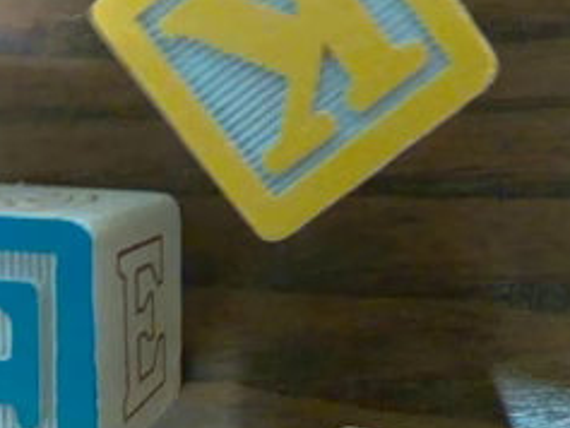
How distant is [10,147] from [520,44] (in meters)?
0.072

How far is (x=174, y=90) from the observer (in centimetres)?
8.1

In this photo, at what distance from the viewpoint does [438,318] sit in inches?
4.31

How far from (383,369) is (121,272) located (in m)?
0.041

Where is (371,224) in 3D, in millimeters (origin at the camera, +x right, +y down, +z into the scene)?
(12, 2, 110)

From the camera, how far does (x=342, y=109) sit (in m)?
0.078

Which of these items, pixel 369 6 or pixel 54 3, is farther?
pixel 54 3

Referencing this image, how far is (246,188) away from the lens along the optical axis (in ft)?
0.265

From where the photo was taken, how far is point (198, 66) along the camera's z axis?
0.263 feet

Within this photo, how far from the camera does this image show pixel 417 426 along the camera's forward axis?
4.40 inches

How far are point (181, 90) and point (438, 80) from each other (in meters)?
0.025

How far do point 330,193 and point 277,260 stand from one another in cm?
3.5

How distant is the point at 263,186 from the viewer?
0.264 feet

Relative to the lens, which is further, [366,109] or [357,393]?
[357,393]

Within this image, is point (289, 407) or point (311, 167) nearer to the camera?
point (311, 167)

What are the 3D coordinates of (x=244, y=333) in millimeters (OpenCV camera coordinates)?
(-5, 17, 114)

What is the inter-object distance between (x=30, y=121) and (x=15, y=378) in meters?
0.042

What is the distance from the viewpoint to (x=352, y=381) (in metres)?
0.113

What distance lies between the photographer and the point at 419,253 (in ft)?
0.358

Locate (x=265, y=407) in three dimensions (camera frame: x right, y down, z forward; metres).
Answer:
(-0.002, 0.028, 0.115)

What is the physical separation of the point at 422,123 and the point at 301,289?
42 mm
